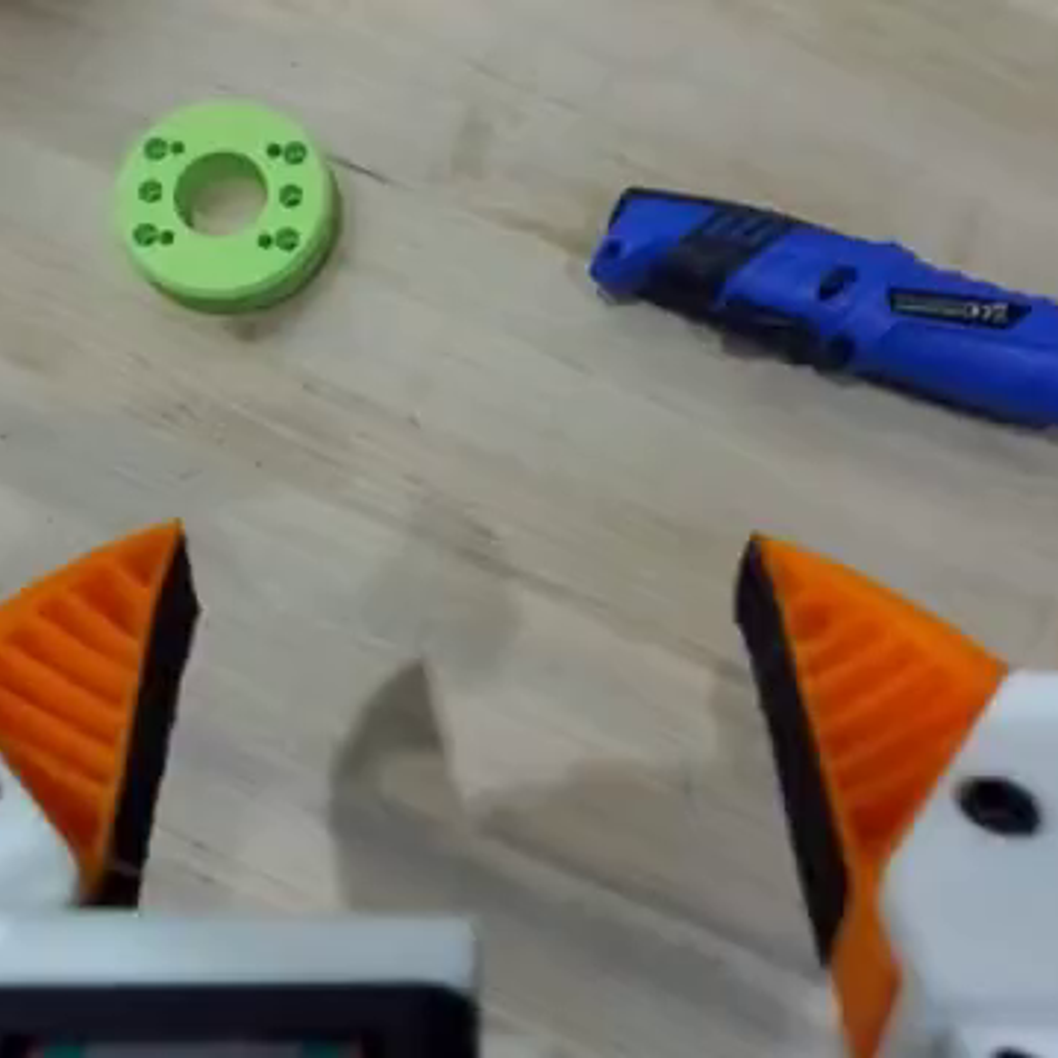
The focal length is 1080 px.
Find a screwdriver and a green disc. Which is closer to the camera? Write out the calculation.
Screwdriver: pixel (865, 312), depth ≈ 39.5 cm
Green disc: pixel (218, 142), depth ≈ 44.1 cm
Depths: 39.5 < 44.1
Answer: screwdriver
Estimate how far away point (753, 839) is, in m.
0.40
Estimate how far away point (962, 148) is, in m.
0.45
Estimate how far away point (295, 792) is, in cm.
40.4
